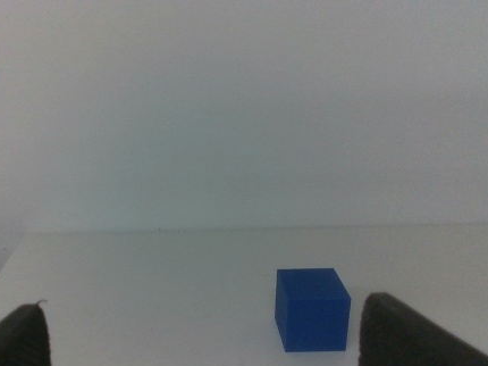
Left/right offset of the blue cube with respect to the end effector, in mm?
right: 98
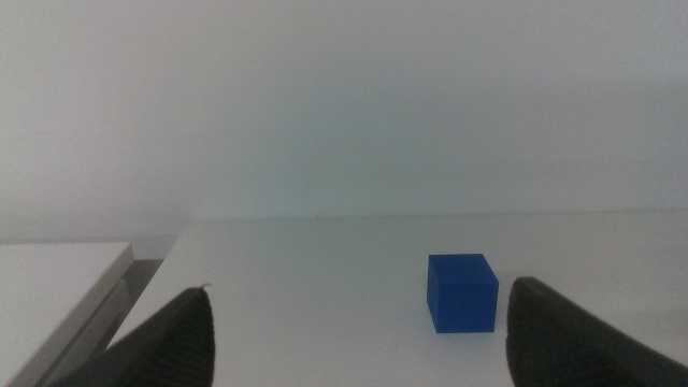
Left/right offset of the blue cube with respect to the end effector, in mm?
right: 98
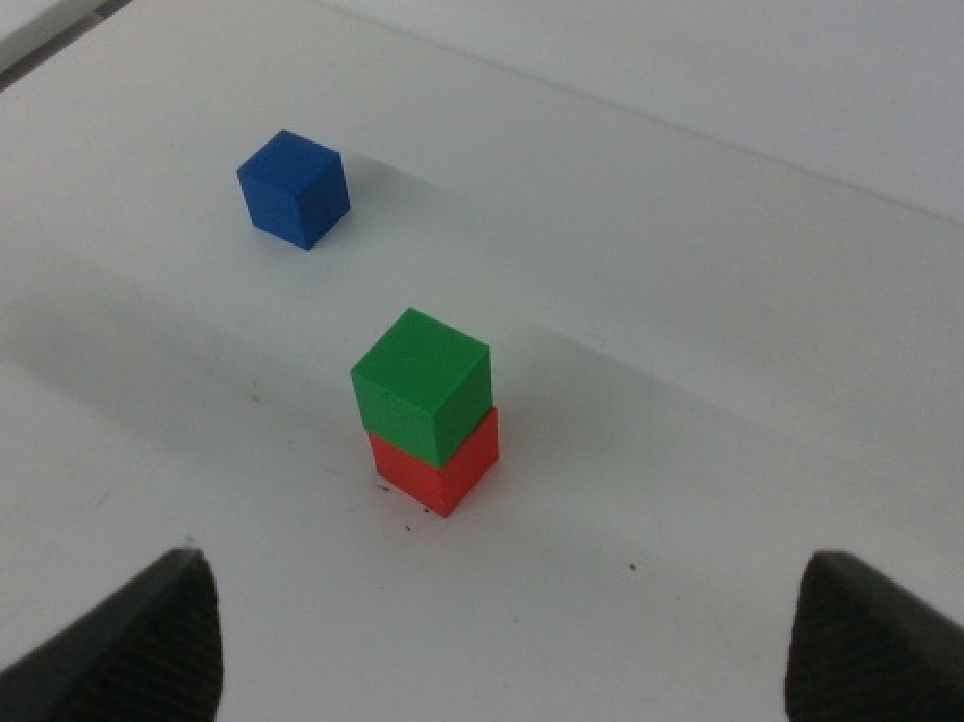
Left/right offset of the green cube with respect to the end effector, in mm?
left: 21
